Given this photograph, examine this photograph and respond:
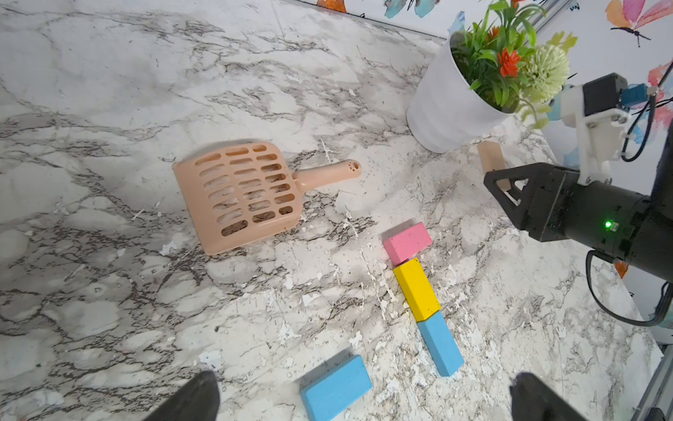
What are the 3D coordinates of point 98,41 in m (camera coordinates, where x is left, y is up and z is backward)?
(0.221, 0.148, -0.305)

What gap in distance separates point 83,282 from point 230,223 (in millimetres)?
102

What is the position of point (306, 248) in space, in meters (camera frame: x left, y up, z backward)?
(0.029, -0.037, -0.309)

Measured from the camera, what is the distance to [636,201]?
0.211 meters

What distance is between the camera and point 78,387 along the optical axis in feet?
0.681

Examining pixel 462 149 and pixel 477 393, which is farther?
pixel 462 149

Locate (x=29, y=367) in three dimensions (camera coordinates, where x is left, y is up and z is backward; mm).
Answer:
(189, -91, -203)

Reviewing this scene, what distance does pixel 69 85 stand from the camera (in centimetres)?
27.8

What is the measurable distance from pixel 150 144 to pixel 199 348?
0.563 ft

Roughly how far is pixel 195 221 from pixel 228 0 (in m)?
0.291

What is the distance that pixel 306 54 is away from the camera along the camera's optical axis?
0.423m

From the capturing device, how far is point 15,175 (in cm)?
23.9

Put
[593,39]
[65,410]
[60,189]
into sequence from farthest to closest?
[593,39]
[60,189]
[65,410]

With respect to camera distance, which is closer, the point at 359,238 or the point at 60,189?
the point at 60,189

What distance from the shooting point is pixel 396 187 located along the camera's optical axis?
39.6 cm

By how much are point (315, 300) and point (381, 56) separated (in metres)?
0.396

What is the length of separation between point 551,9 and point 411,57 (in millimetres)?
451

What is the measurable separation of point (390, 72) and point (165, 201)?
38.3 centimetres

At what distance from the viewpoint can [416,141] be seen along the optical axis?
1.484 ft

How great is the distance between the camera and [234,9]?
39.8cm

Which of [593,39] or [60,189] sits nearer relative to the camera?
[60,189]

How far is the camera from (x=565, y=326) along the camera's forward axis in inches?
17.37

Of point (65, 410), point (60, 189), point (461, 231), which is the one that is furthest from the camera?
point (461, 231)
